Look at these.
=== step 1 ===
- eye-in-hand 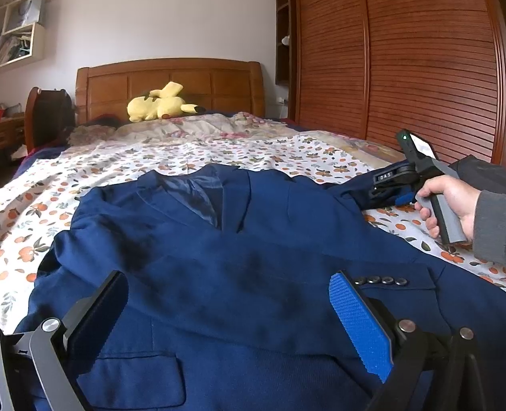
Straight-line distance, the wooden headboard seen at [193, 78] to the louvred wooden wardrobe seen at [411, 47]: 147.6 centimetres.
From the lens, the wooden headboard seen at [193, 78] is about 163.3 centimetres away.
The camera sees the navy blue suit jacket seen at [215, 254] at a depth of 26.2 centimetres.
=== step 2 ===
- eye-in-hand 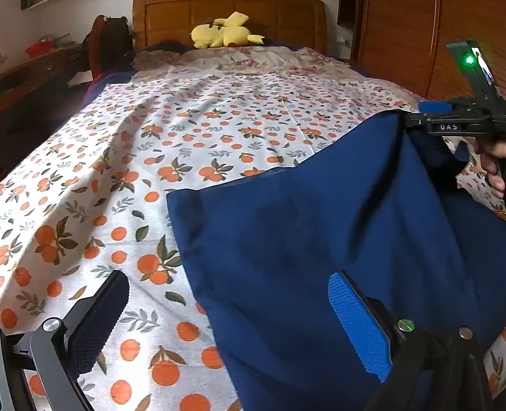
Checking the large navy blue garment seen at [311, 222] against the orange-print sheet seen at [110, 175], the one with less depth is the large navy blue garment.
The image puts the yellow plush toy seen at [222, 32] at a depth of 131.0 centimetres.
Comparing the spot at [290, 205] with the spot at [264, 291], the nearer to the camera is the spot at [264, 291].
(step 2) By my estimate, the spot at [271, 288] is 20.0 centimetres from the camera.
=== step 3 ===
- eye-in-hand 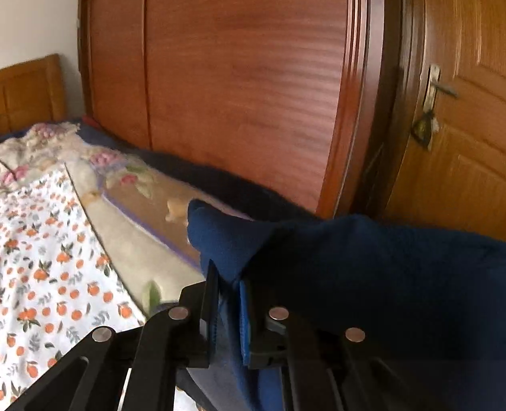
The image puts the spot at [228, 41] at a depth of 45.6 centimetres.
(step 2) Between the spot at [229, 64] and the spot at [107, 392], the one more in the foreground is the spot at [107, 392].
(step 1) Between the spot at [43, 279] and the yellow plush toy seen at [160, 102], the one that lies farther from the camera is the yellow plush toy seen at [160, 102].
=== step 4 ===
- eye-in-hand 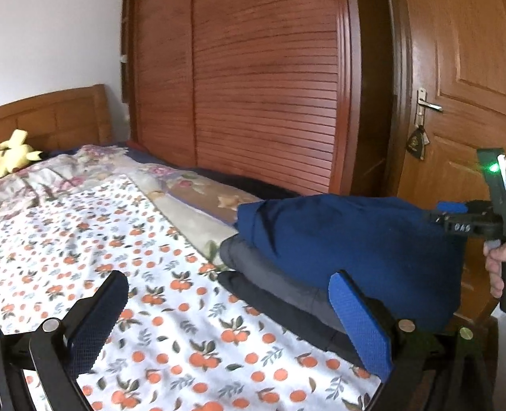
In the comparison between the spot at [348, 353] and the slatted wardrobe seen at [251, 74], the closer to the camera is the spot at [348, 353].
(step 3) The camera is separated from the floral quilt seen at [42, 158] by 77.6 centimetres.
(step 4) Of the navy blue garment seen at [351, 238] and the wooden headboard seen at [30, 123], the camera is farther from the wooden headboard.
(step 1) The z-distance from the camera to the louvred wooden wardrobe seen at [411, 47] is 68.8 centimetres.
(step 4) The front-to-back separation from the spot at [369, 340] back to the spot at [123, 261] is 43.3 centimetres.
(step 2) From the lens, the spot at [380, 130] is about 26.8 centimetres away.
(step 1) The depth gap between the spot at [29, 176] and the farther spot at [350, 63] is 47.5 centimetres.
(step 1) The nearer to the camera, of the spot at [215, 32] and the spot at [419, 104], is the spot at [419, 104].
